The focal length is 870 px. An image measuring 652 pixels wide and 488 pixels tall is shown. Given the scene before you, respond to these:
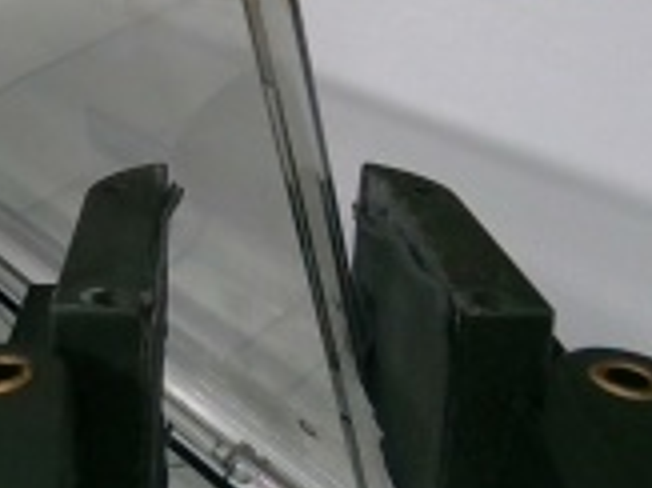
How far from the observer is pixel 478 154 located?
0.237 meters

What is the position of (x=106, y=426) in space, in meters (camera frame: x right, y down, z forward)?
(-0.019, 0.015, 0.072)

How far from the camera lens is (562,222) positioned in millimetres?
219

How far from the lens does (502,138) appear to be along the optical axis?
23.9 cm

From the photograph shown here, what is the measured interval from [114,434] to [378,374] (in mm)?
33

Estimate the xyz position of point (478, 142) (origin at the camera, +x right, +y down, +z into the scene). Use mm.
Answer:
(39, -28, 240)

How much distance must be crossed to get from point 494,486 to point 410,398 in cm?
1.1

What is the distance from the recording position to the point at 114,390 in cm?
7.2

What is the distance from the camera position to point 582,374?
0.076m

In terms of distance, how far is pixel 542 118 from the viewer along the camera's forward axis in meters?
0.240

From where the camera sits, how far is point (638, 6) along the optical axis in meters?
0.256

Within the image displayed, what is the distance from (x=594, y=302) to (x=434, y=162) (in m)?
0.057

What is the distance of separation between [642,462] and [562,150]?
17.4 centimetres

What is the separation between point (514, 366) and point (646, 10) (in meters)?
0.204

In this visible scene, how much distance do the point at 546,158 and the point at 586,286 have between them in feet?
0.129

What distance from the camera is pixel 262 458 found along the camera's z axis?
126 mm

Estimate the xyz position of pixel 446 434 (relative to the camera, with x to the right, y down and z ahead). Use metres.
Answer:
(0.010, 0.017, 0.081)

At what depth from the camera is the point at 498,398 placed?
7.9 centimetres
